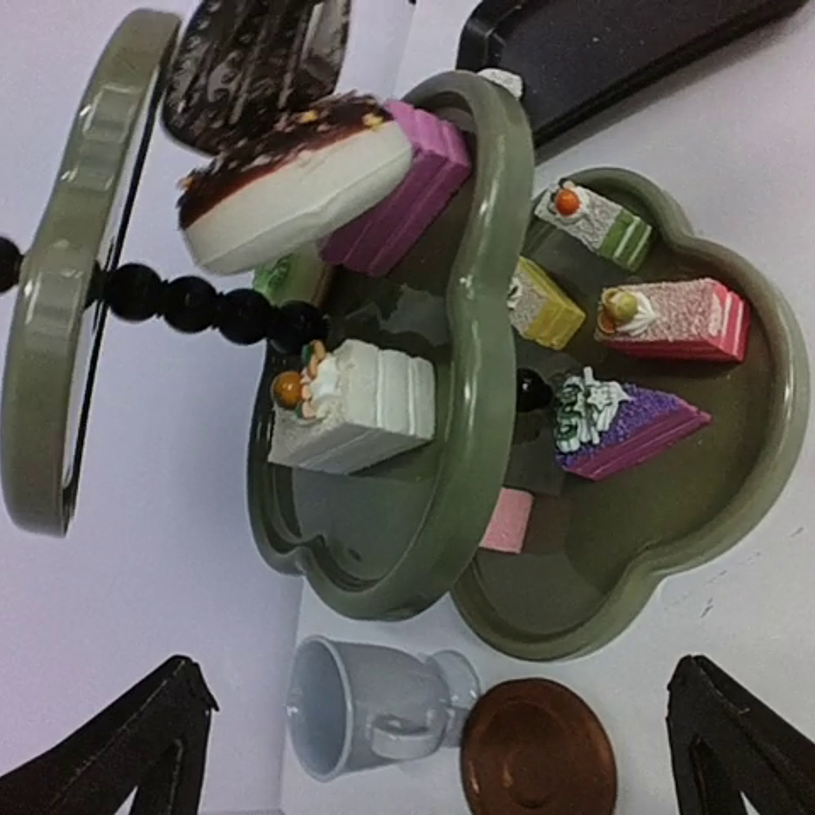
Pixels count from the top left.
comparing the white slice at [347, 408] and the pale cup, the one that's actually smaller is the white slice.
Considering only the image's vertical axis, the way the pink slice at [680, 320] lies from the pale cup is up.
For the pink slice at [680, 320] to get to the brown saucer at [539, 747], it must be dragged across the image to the left.
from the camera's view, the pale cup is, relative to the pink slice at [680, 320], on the left.
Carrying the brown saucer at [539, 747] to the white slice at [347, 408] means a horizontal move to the left in the frame.
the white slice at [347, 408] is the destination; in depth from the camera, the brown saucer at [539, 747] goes closer
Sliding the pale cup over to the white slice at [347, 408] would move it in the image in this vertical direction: up.
